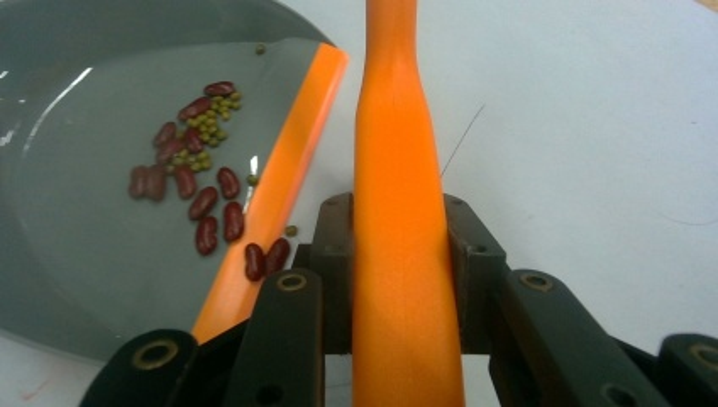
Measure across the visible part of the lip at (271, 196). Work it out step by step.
Actual span ≈ 1.7 cm
Edges: (257, 190), (292, 206)
Span in pixels = √((292 - 257)² + (206 - 190)²) = 38 px
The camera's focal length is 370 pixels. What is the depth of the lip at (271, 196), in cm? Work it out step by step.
Depth = focal length · actual span / span in pixels = 370 · 1.7 / 38 = 16.6 cm
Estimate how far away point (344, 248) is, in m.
0.079
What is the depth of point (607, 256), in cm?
15.8
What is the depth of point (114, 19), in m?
0.189
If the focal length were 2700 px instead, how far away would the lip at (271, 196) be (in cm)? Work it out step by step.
Depth = focal length · actual span / span in pixels = 2700 · 1.7 / 38 = 120.8 cm
